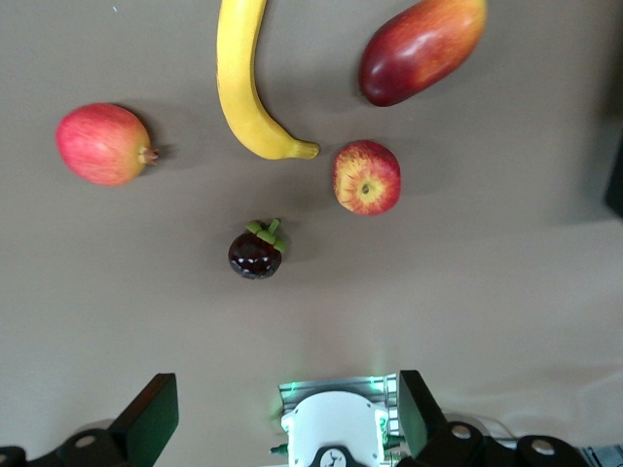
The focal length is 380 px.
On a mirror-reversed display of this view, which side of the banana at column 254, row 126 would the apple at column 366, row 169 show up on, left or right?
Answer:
left
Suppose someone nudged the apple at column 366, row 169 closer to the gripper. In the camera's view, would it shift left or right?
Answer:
left
